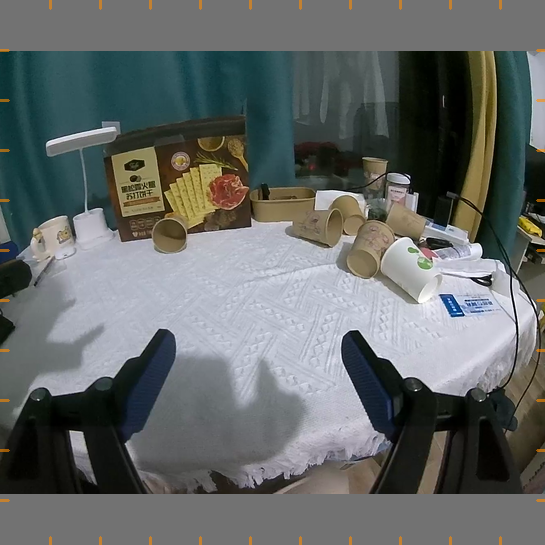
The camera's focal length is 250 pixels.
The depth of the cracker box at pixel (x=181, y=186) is 51.0 cm.
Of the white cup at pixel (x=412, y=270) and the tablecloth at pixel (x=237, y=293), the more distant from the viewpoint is the tablecloth.
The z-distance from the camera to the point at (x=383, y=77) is 97.5 cm.
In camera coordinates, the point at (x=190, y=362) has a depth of 26.3 cm.
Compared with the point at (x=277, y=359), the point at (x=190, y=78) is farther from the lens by 21.3 cm.
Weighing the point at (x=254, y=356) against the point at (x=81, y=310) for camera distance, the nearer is the point at (x=254, y=356).
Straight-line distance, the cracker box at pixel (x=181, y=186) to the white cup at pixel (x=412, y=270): 48.0 cm.
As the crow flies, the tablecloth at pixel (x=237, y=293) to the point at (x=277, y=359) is 13.8 cm.
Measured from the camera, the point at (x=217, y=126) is 45.8 cm away.
